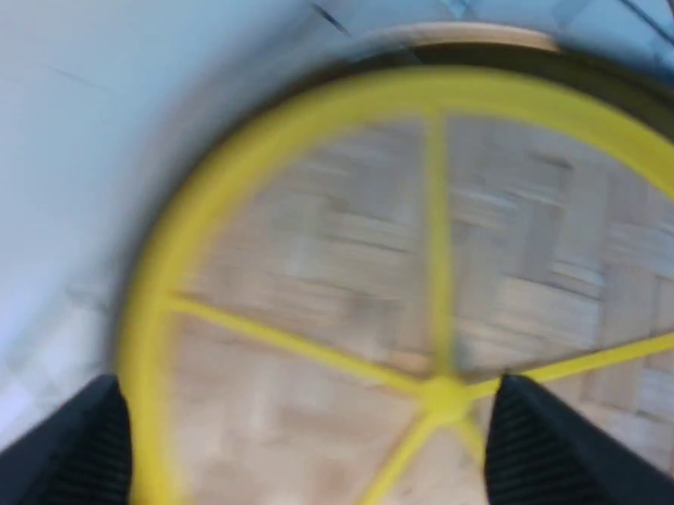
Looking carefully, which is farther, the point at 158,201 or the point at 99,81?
the point at 158,201

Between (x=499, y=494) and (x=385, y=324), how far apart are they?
0.381 feet

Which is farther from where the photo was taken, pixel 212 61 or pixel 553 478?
pixel 212 61

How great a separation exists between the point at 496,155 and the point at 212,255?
0.360 feet

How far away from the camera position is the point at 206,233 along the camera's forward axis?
267mm

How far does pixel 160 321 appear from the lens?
0.870 feet

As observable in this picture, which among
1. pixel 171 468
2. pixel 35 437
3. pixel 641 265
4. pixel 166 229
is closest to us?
pixel 35 437

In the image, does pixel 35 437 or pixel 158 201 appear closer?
pixel 35 437

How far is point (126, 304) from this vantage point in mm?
278

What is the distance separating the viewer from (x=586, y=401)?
0.208m

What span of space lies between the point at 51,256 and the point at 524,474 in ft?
0.747

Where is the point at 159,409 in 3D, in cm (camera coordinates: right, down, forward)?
(-6.6, 5.9, 25.1)

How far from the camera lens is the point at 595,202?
21.8cm

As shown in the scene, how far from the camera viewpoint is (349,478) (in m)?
0.220

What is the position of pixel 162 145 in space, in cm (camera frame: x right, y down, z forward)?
(-7.2, -4.5, 28.0)

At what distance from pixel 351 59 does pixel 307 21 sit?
0.037 m

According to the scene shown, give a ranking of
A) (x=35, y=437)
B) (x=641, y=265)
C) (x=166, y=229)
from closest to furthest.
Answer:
(x=35, y=437)
(x=641, y=265)
(x=166, y=229)

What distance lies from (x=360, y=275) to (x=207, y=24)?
110 mm

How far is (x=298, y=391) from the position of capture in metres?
0.229

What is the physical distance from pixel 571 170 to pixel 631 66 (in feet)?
0.163

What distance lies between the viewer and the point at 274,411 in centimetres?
23.1

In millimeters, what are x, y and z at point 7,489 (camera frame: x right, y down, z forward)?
(-38, 27, 76)

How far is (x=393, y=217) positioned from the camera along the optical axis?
0.773 feet
